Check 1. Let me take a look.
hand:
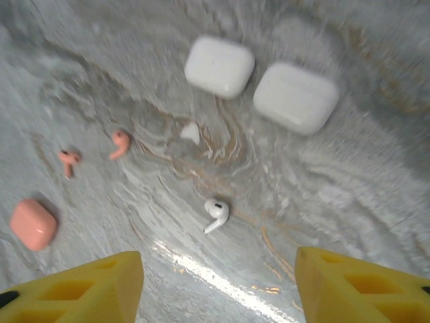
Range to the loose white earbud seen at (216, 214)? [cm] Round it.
approximately 22 cm
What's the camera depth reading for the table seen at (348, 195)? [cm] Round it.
approximately 19 cm
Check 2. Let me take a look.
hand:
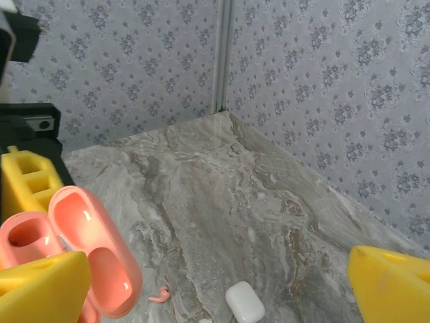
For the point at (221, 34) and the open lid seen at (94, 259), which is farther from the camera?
the point at (221, 34)
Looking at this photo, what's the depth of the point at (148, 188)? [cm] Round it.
approximately 58 cm
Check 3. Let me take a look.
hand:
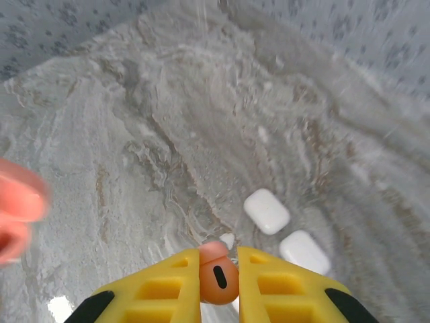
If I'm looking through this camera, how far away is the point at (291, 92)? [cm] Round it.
approximately 47 cm
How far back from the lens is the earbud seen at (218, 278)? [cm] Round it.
approximately 8 cm
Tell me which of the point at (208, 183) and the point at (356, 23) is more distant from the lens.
the point at (356, 23)
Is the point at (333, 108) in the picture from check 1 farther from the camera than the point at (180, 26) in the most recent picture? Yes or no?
no
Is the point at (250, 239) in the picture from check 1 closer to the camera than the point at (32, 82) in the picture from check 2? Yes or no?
yes
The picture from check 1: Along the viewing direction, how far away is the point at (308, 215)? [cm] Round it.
approximately 20 cm
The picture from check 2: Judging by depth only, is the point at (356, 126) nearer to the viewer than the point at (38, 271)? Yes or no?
no
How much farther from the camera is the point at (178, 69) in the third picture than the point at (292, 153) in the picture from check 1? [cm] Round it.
30 cm
